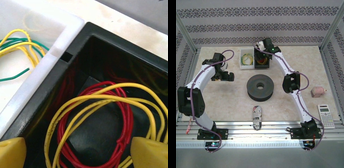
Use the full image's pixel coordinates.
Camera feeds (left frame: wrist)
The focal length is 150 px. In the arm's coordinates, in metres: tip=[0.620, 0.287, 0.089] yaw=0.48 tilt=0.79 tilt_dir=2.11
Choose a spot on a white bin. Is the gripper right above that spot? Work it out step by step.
White bin: pixel (24, 93)
Where the gripper would land: (81, 143)
Error right in the image: about -0.035 m
Error up in the image: about 0.032 m
Image right, in the arm's axes = (cos(yaw), sin(yaw)) = (cos(0.48), sin(0.48)) = (0.887, 0.462)
Image up, in the arm's axes = (-sin(yaw), cos(yaw)) = (-0.462, 0.887)
Move = error right * image right + error up * image up = -0.035 * (0.887, 0.462) + 0.032 * (-0.462, 0.887) = (-0.046, 0.012) m
New position = tip + move = (0.620, 0.287) + (-0.046, 0.012) = (0.574, 0.299) m
Distance to move = sqrt((-0.046)^2 + 0.012^2) = 0.048 m
Lined up (within 0.02 m)? 0.048 >= 0.02, so no
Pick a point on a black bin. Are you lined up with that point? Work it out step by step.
Black bin: pixel (126, 47)
Where the gripper would land: (81, 143)
Error right in the image: about 0.036 m
Error up in the image: about 0.066 m
Image right, in the arm's axes = (cos(yaw), sin(yaw)) = (cos(0.48), sin(0.48)) = (0.887, 0.462)
Image up, in the arm's axes = (-sin(yaw), cos(yaw)) = (-0.462, 0.887)
Move = error right * image right + error up * image up = 0.036 * (0.887, 0.462) + 0.066 * (-0.462, 0.887) = (0.001, 0.075) m
New position = tip + move = (0.620, 0.287) + (0.001, 0.075) = (0.621, 0.362) m
Distance to move = sqrt(0.001^2 + 0.075^2) = 0.075 m
Lined up (within 0.02 m)? 0.075 >= 0.02, so no
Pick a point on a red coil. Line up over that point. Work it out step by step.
Red coil: pixel (128, 117)
Where the gripper would land: (81, 143)
Error right in the image: about 0.047 m
Error up in the image: about 0.024 m
Image right, in the arm's axes = (cos(yaw), sin(yaw)) = (cos(0.48), sin(0.48)) = (0.887, 0.462)
Image up, in the arm's axes = (-sin(yaw), cos(yaw)) = (-0.462, 0.887)
Move = error right * image right + error up * image up = 0.047 * (0.887, 0.462) + 0.024 * (-0.462, 0.887) = (0.031, 0.043) m
New position = tip + move = (0.620, 0.287) + (0.031, 0.043) = (0.651, 0.330) m
Distance to move = sqrt(0.031^2 + 0.043^2) = 0.053 m
Lined up before moving (within 0.02 m)? 0.053 >= 0.02, so no
